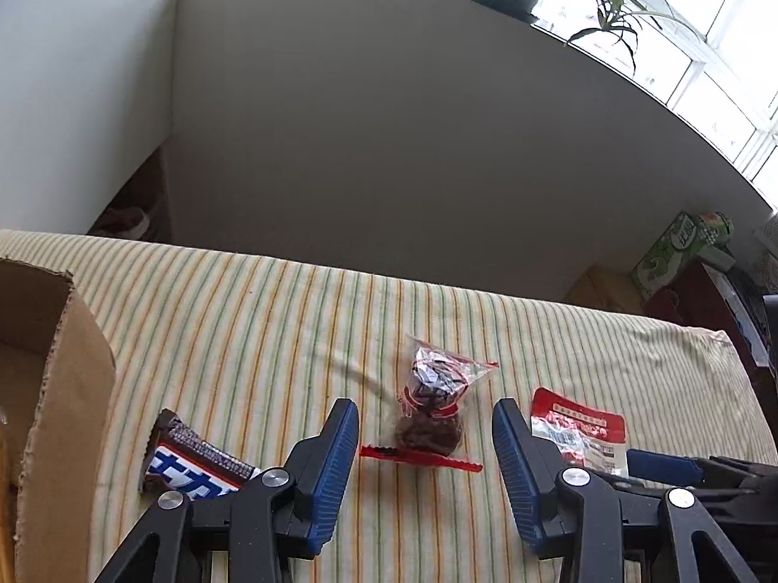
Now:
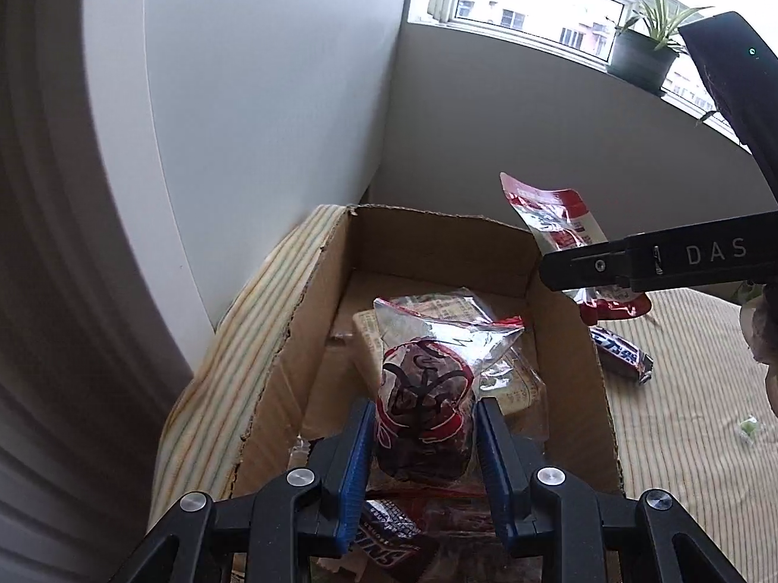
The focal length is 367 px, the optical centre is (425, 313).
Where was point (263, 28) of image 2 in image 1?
out of view
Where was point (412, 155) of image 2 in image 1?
[202, 122]
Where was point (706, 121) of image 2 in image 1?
[598, 57]
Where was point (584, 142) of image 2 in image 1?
[414, 84]
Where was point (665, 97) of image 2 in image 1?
[535, 24]
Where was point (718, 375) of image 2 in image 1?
hidden
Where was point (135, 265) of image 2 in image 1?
out of view
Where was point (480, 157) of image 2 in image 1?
[278, 114]
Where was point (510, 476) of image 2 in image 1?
on the gripper
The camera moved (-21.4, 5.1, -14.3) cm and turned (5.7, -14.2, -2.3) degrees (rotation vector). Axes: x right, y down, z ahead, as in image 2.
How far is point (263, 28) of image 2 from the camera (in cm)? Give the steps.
Same point in image 1: out of view, so can't triangulate
Depth ≈ 17.5 cm
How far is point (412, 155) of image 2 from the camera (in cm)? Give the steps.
Same point in image 1: (202, 122)
Lens distortion: too large to triangulate
Depth ≈ 74.1 cm
